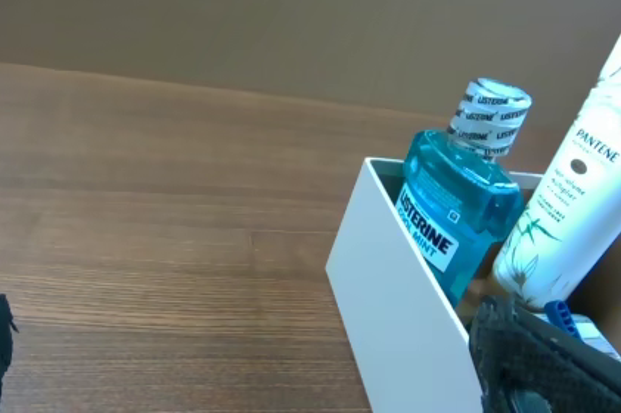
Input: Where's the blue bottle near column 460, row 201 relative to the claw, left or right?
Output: Right.
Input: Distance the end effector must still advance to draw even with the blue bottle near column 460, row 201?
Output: 143 millimetres.
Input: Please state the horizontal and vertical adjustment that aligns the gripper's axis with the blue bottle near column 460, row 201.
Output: 114 millimetres right, 63 millimetres down.
